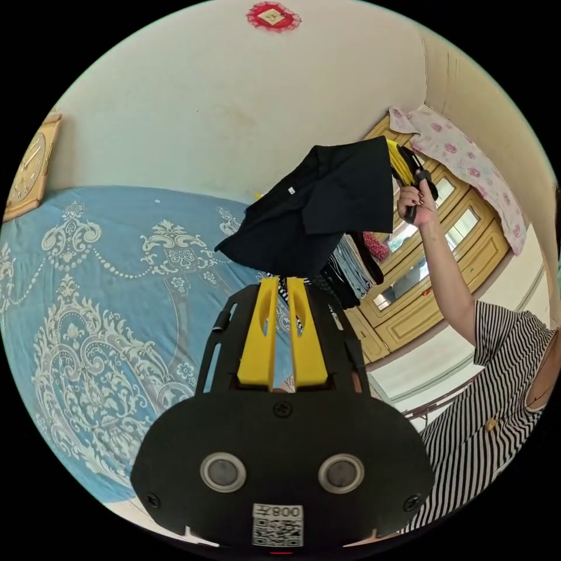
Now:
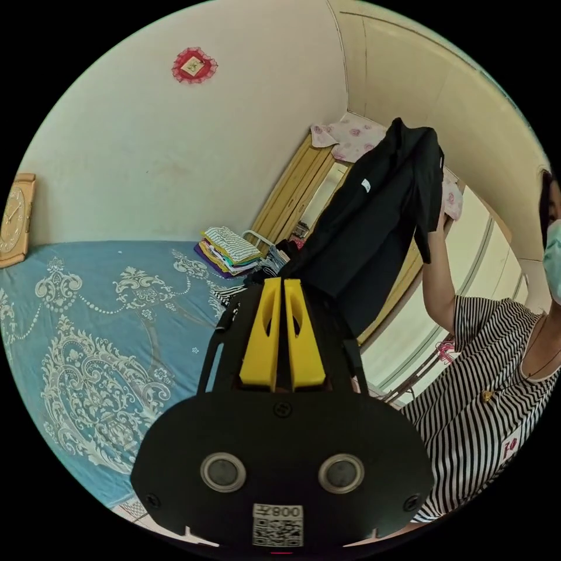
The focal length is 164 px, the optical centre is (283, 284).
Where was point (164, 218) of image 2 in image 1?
[216, 169]
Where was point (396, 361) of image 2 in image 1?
[416, 380]
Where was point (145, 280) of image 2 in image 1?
[182, 239]
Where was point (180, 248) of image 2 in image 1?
[230, 207]
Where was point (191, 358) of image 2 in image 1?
hidden
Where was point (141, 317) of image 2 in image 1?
[170, 287]
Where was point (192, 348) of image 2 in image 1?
hidden
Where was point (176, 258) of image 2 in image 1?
[224, 218]
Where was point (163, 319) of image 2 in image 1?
[200, 294]
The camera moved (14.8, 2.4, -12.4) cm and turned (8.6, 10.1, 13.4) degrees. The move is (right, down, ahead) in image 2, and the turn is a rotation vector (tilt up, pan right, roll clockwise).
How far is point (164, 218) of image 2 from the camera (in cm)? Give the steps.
In image 1: (216, 169)
Lens distortion: too large to triangulate
Depth by eye ~ 84.3 cm
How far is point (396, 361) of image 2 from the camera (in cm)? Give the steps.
In image 1: (416, 380)
Lens distortion: too large to triangulate
Depth by eye ~ 138.5 cm
